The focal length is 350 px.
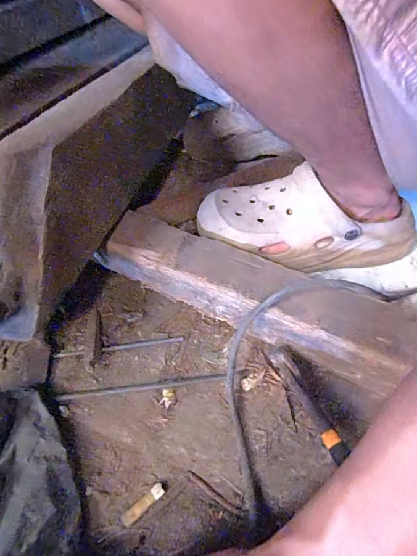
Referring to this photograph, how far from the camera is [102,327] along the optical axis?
40.4 centimetres

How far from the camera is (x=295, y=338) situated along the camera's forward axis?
13.72 inches

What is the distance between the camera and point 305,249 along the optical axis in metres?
0.43

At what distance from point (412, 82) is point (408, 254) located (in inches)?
11.66

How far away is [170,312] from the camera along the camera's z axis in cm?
42.2

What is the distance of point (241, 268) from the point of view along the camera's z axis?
0.39 metres

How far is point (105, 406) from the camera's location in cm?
34.2

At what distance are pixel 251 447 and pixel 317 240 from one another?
245 mm

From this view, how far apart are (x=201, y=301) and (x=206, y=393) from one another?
10.0 centimetres

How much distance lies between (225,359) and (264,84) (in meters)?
0.26

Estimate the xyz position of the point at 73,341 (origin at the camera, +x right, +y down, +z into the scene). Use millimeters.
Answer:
(-151, 70, 391)

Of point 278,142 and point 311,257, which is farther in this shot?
point 278,142

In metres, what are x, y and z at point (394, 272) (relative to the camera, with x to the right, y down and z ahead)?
(0.239, -0.008, 0.451)

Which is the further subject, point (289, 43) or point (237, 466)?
point (237, 466)

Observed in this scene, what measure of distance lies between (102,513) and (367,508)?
8.36 inches

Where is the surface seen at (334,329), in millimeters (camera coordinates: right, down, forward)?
(118, 48, 328)

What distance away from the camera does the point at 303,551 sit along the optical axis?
0.19m

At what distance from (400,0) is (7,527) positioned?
0.41 meters

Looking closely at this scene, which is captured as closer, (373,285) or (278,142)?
(373,285)

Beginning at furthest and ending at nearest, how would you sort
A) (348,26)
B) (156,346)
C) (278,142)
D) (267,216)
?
(278,142) → (267,216) → (156,346) → (348,26)

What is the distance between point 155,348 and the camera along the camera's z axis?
38.2 centimetres

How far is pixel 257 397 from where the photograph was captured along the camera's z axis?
1.115ft

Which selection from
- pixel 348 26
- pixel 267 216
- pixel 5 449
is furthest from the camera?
pixel 267 216
